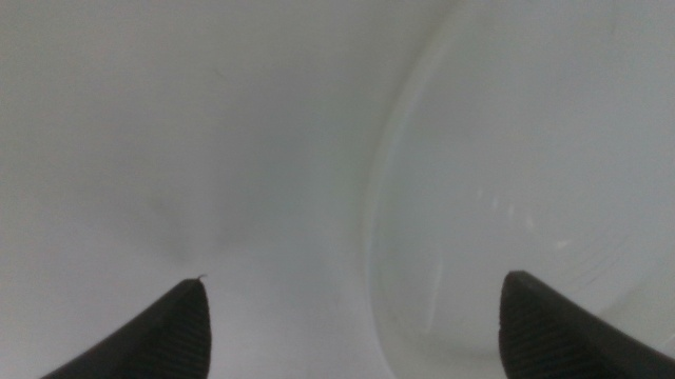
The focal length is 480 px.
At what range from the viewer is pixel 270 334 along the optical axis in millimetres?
156

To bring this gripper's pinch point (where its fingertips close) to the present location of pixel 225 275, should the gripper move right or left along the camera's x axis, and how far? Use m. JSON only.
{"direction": "left", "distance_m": 0.038}

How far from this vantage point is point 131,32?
10.6 centimetres

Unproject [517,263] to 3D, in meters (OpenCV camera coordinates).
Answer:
(0.067, 0.028, 0.183)

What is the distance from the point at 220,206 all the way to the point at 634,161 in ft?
0.52

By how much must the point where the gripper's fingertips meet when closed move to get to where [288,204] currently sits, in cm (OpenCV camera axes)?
(-2.0, -2.5, 2.0)

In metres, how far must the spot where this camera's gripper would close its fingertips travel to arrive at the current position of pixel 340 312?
0.05

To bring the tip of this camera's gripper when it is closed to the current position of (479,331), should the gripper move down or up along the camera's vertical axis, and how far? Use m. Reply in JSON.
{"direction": "down", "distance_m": 0.027}

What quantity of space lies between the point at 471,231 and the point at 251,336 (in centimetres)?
8.3

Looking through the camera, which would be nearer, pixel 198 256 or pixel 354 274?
pixel 198 256

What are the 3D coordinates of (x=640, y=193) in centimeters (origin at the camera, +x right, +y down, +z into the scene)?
(12.3, 0.1, 19.8)

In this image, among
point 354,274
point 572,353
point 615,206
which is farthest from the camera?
point 615,206

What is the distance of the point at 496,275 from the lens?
0.18 m

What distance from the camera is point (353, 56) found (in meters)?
0.13

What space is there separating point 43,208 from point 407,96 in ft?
0.32

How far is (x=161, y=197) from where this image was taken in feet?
0.41

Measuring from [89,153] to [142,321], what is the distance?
0.04 meters

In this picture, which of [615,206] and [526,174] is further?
[615,206]

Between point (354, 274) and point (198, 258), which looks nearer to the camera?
point (198, 258)

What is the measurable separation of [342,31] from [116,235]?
0.258ft

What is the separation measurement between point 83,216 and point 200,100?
41 mm

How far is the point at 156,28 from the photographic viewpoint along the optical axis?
0.354 ft

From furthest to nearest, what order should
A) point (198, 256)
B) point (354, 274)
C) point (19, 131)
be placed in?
1. point (354, 274)
2. point (198, 256)
3. point (19, 131)

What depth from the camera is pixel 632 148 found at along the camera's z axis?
0.18 m

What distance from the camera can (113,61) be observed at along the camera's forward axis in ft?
0.35

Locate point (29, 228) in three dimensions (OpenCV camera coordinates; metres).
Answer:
(-0.075, 0.009, 0.115)

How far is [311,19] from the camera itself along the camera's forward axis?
12.0cm
